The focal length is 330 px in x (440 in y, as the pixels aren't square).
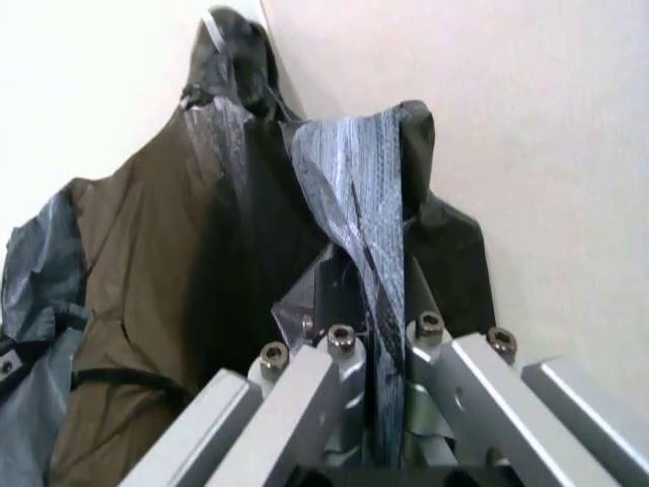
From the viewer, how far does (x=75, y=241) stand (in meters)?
0.20

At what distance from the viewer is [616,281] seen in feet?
0.79

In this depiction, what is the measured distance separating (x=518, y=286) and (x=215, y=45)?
257 mm

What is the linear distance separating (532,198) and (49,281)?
12.52 inches

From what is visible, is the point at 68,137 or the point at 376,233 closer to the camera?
the point at 376,233

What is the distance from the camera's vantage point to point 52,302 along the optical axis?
18.4cm

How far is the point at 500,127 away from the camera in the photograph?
23.1 cm

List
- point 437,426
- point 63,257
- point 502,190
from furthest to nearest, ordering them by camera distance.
point 502,190
point 63,257
point 437,426

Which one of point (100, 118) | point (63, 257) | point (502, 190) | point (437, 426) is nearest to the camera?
point (437, 426)

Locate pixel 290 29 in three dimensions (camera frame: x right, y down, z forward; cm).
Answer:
(-2.4, -12.1, 24.9)

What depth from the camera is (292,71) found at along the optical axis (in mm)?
258

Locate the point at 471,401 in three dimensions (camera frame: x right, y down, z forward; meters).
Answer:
(0.034, 0.027, 0.074)

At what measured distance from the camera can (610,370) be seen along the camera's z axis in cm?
26.0

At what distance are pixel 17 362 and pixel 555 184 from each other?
34.2 centimetres

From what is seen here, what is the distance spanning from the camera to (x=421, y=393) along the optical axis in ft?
0.30

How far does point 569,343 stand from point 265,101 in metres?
0.27

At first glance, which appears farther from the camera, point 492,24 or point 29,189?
point 29,189

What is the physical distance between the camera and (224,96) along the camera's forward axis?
7.43 inches

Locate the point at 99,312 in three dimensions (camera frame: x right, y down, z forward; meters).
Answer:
(-0.121, 0.029, 0.178)

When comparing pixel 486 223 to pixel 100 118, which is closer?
pixel 486 223

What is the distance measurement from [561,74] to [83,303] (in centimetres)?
31.3

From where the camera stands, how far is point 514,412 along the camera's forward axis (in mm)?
63

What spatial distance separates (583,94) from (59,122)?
1.503 feet
